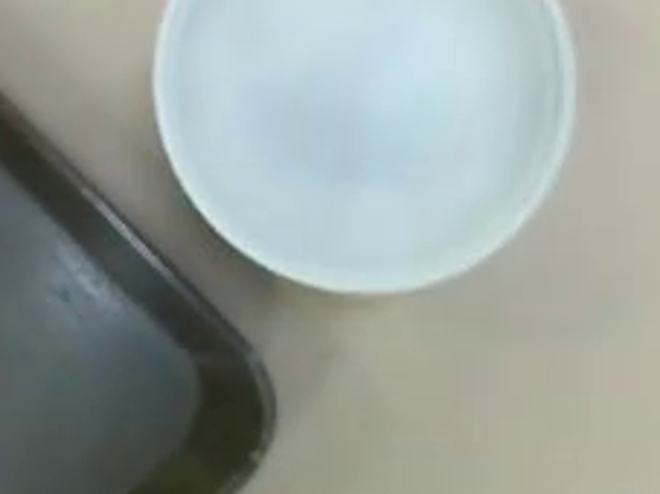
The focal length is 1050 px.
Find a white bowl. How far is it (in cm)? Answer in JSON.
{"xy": [367, 62], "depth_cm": 30.6}
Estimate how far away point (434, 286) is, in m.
0.328
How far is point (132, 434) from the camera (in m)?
0.333
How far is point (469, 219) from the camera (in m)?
0.307
